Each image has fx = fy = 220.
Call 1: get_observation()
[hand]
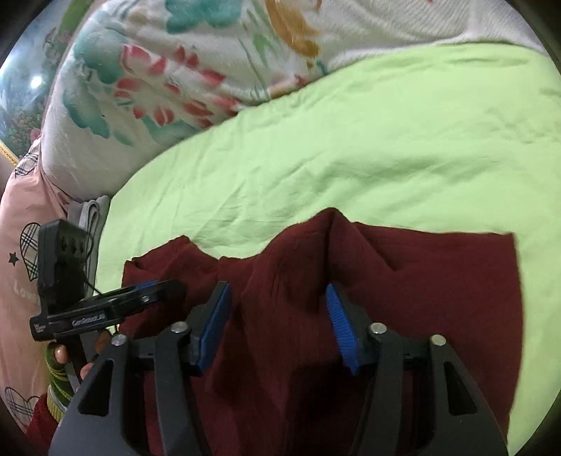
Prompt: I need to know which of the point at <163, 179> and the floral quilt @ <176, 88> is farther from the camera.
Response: The point at <163, 179>.

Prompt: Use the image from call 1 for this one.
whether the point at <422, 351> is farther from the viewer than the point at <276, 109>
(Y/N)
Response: N.

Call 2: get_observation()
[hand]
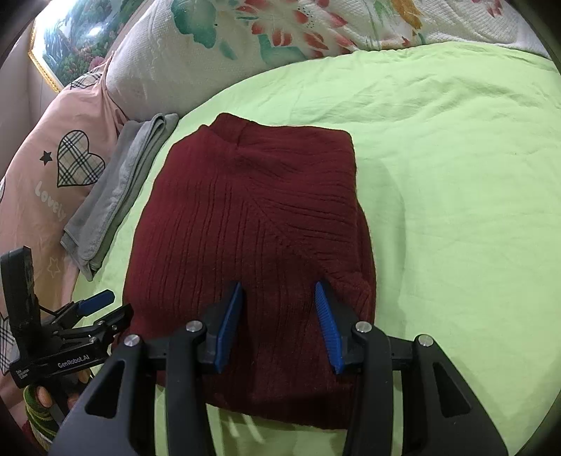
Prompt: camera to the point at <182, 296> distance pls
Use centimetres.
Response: 11.8 centimetres.

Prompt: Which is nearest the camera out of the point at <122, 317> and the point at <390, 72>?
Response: The point at <122, 317>.

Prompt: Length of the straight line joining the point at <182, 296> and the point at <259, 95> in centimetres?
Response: 35.7 centimetres.

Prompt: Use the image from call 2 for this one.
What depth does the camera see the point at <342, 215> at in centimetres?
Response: 12.3 centimetres.

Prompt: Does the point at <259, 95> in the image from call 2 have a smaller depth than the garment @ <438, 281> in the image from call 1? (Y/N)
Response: N.

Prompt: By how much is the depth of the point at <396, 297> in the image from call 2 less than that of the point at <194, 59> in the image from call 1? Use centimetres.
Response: 10.9 centimetres.

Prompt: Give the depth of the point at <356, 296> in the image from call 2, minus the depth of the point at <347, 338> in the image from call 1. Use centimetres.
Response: 2.6 centimetres.

